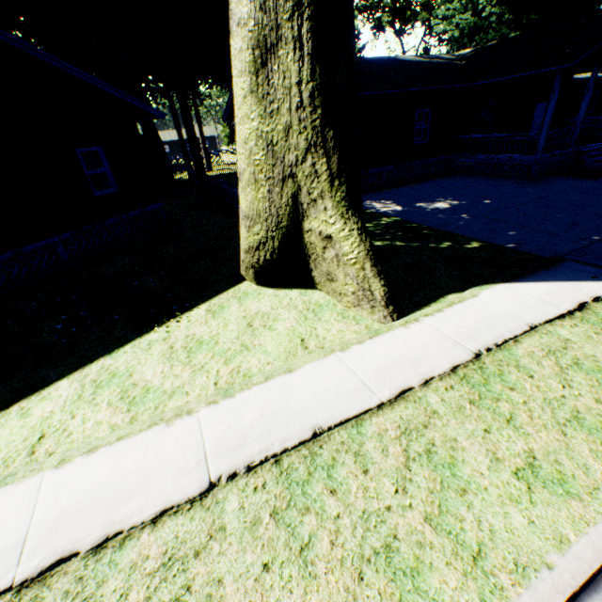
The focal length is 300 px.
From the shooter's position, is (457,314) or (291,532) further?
(457,314)

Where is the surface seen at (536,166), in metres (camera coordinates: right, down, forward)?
(11.19, -6.37, 14.30)

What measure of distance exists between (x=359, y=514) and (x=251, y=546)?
3.36 ft

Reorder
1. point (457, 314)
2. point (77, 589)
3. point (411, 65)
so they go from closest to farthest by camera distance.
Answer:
point (77, 589), point (457, 314), point (411, 65)

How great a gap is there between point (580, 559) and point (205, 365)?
189 inches

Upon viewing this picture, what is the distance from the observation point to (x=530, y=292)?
5.84 metres

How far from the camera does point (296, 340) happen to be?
547cm

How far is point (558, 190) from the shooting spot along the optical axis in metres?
12.5

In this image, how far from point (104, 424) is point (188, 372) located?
1294mm

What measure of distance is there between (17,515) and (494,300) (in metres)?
7.48

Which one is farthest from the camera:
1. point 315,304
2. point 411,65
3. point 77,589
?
point 411,65

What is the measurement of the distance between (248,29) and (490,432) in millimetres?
7363

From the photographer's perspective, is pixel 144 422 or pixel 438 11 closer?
pixel 144 422

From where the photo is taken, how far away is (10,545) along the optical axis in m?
2.92

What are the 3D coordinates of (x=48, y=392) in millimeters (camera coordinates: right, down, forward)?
(-4143, 1504, 4938)

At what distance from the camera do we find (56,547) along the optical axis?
2861mm

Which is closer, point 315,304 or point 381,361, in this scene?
point 381,361

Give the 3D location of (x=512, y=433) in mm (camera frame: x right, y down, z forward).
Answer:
(2365, 1480, 3371)

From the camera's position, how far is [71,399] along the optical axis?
474 cm

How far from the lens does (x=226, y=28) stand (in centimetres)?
2162

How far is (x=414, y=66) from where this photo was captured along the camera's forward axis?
56.7 feet

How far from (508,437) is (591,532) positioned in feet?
3.02

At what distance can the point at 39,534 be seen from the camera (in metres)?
2.98
